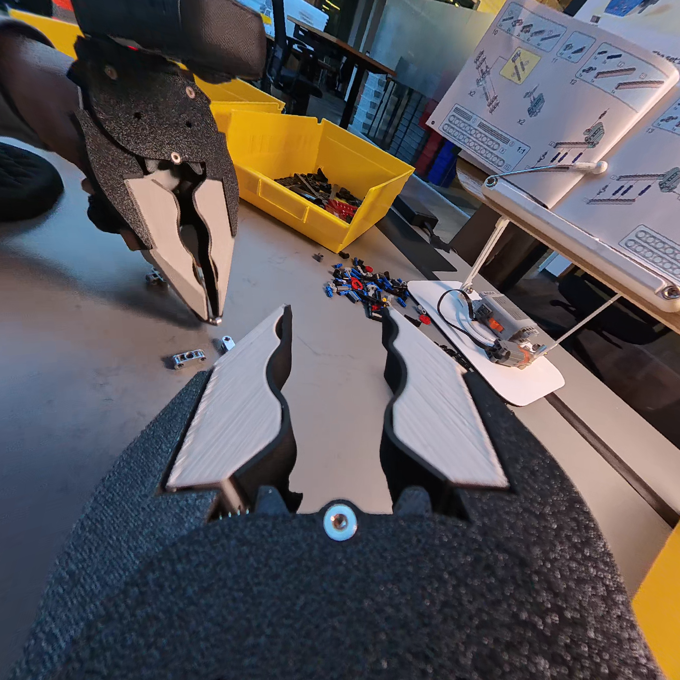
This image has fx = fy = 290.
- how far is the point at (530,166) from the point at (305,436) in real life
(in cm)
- I'd say 34.3 cm.
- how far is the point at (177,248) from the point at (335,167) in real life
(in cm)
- I'd say 51.6 cm.
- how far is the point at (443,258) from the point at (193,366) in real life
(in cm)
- I'd say 51.5 cm.
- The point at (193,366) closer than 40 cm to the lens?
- yes
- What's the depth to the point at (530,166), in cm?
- 29.3 cm or so.
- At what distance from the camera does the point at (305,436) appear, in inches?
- About 8.3 in from the camera.
